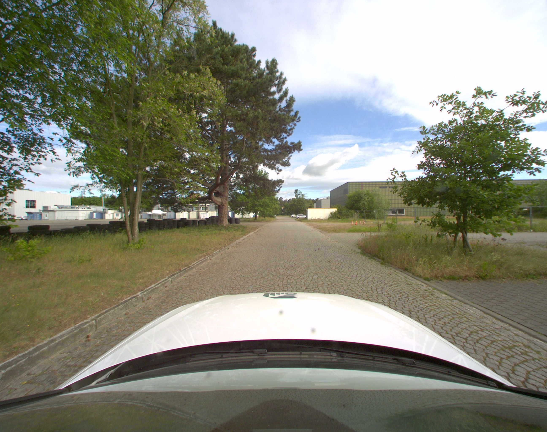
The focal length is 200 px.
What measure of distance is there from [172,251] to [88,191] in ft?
12.5

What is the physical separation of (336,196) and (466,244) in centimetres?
6491

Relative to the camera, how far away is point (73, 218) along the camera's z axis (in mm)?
78779

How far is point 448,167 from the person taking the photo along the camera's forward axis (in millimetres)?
7451

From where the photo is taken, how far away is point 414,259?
19.7ft

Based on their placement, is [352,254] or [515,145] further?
[352,254]

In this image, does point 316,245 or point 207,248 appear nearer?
point 207,248

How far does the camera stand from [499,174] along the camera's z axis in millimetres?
6596

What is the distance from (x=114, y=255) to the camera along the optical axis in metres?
6.62

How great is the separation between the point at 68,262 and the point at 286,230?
16497 mm

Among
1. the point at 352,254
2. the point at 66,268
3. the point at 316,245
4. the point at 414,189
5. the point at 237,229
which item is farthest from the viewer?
the point at 237,229

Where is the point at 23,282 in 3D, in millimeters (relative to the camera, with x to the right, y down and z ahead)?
(-5041, 1336, 4061)

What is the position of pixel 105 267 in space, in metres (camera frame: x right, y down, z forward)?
(-4.25, 1.30, 5.07)

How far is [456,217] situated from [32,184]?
13440 mm

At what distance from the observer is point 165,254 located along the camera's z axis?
6715mm

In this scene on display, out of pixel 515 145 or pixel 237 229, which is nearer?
pixel 515 145

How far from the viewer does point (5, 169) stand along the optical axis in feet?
18.5

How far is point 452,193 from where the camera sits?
20.7 ft

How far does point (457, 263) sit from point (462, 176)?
8.99ft

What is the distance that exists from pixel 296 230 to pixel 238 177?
32.5 feet

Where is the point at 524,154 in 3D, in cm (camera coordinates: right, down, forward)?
(687, -165, 568)

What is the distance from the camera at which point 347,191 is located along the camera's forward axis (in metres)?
58.9

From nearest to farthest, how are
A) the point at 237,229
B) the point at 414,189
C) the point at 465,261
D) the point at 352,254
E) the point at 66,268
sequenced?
the point at 66,268
the point at 465,261
the point at 414,189
the point at 352,254
the point at 237,229
